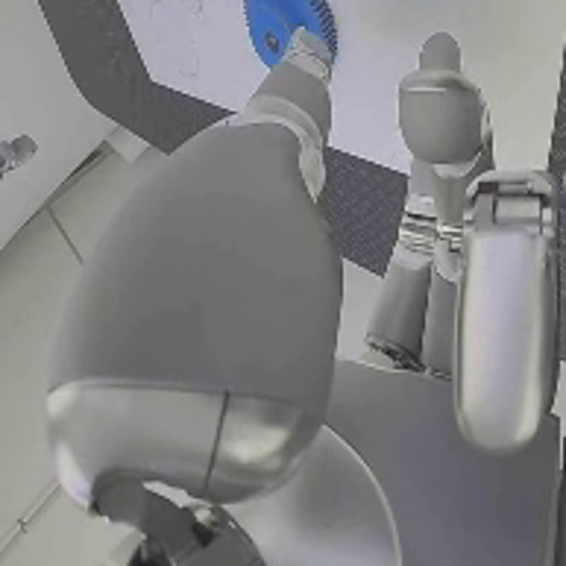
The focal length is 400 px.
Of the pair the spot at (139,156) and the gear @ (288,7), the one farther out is the spot at (139,156).
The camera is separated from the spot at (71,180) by 162 centimeters.
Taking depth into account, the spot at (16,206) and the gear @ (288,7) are 163 centimeters apart.
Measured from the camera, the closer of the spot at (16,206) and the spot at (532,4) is the spot at (532,4).
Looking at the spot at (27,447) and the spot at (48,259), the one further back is the spot at (48,259).
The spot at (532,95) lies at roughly 13 centimeters from the camera.
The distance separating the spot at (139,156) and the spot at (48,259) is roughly 50 centimeters.
